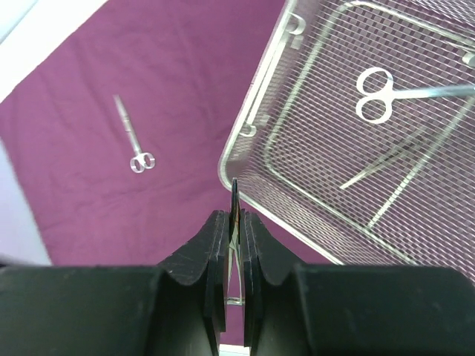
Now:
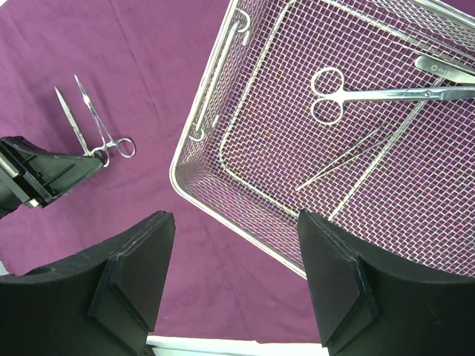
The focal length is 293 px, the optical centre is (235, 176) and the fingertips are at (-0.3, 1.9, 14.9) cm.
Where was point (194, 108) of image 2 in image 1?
[247, 105]
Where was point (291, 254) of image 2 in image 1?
[335, 251]
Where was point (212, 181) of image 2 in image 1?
[257, 179]
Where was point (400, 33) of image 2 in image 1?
[448, 32]
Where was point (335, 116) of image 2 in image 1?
[381, 114]
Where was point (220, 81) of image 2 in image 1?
[270, 82]
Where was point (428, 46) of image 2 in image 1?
out of view
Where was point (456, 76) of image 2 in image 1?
out of view
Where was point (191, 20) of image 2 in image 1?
[243, 30]
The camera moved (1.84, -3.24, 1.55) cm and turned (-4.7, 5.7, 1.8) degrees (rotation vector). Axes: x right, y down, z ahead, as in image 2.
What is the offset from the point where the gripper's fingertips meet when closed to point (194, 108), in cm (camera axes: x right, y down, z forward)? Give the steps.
In image 1: (247, 105)
Lens distortion: small
With the camera's turn undone = (247, 105) rotated by (4.7, -5.7, -1.8) degrees = (215, 79)
Disparity in y = 79 - 108 = -29 px
Pixels from centre = 79 - 176 = -97 px
Depth = (focal length · move down - pixels from centre · move ahead) / disparity = (293 · (-3.24) - (-97) · 1.55) / (-29) = (-949.32 - (-150.35)) / (-29) = -798.97 / (-29) = 27.6 cm
Right of the camera ≈ -4.0 cm
Down from the camera ≈ -6.5 cm
Offset = (right, down, depth) - fingertips = (-4.0, -6.5, 27.6) - (-0.3, 1.9, 14.9) = (-3.7, -8.4, 12.7) cm
Would closing now pinch that exact spot? no
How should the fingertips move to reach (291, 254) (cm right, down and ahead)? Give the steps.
In image 1: (335, 251)
Lens distortion: small
With the camera's turn undone = (335, 251) rotated by (4.7, -5.7, -1.8) degrees = (304, 222)
Disparity in y = 222 - 254 = -32 px
Pixels from centre = 222 - 176 = 46 px
Depth = (focal length · move down - pixels from centre · move ahead) / disparity = (293 · (-3.24) - 46 · 1.55) / (-32) = (-949.32 - 71.3) / (-32) = -1020.62 / (-32) = 31.9 cm
Right of the camera = (x - centre x) · depth / focal length = (291 - 235) · 31.9 / 293 = 6.1 cm
Down from the camera = (y - centre y) · depth / focal length = (254 - 176) · 31.9 / 293 = 8.5 cm
Offset = (right, down, depth) - fingertips = (6.1, 8.5, 31.9) - (-0.3, 1.9, 14.9) = (6.4, 6.6, 17.0) cm
Would closing now pinch that exact spot? no
